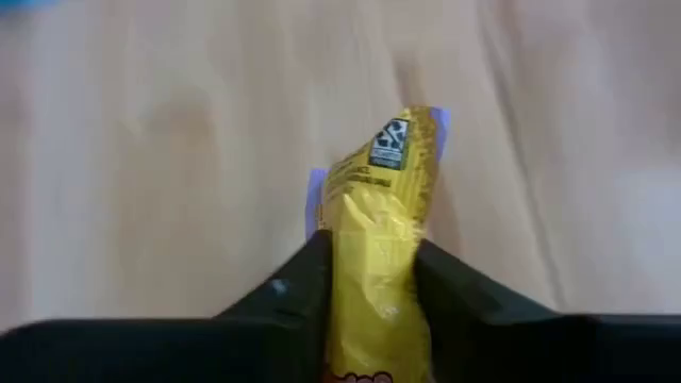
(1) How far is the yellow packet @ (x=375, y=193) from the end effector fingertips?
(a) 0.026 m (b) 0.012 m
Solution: (a)
